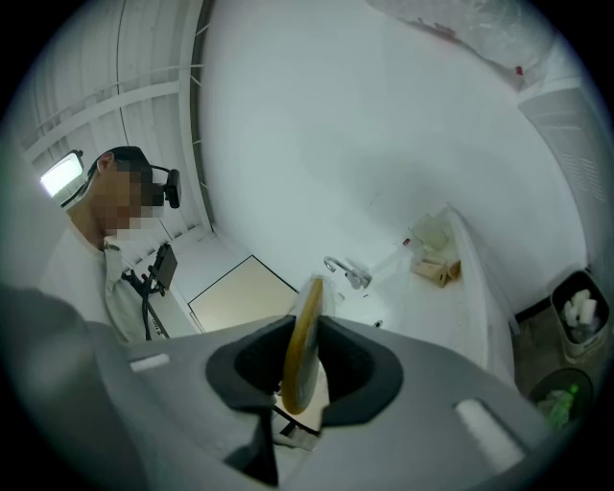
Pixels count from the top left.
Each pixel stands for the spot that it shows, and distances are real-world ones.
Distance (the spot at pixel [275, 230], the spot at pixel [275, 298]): 0.728 m
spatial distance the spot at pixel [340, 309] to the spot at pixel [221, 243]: 1.845 m
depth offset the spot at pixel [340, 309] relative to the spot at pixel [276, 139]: 0.283 m
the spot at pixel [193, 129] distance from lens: 0.964 m
